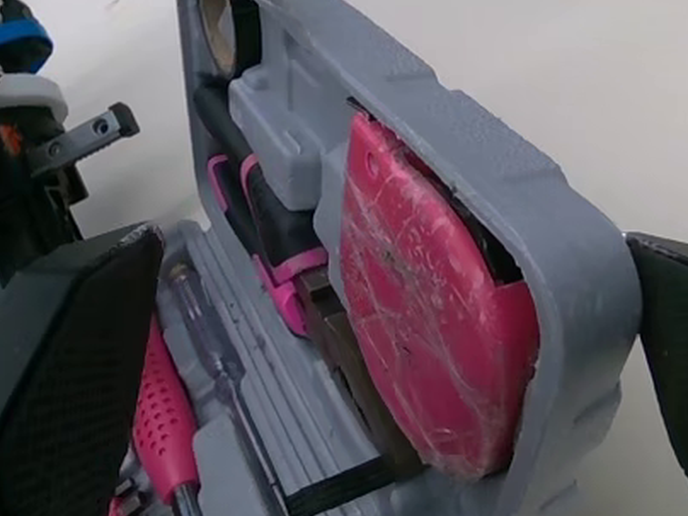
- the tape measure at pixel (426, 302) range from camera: 98mm
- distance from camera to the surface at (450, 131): 95mm
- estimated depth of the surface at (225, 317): 204mm
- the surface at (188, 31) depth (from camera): 189mm
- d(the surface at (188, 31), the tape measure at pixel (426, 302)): 130mm
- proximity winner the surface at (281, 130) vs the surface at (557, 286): the surface at (557, 286)
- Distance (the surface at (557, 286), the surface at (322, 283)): 83mm
